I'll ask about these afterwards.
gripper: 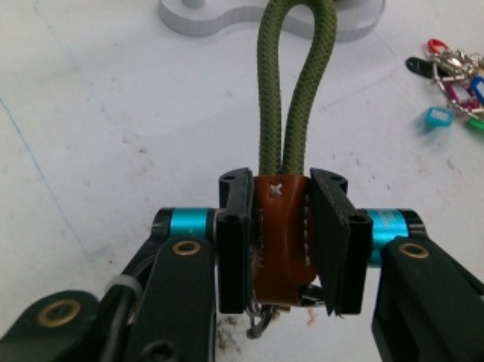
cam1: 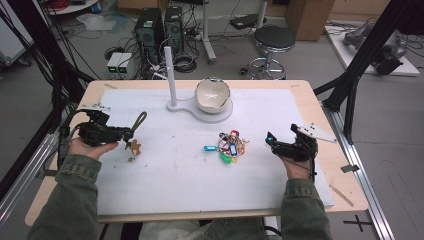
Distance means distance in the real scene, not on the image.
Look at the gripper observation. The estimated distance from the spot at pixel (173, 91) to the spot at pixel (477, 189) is 0.267 m.
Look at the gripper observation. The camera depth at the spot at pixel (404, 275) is 0.063 m.
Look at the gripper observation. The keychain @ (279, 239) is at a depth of 0.094 m.
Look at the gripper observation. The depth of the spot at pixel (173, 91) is 0.254 m.
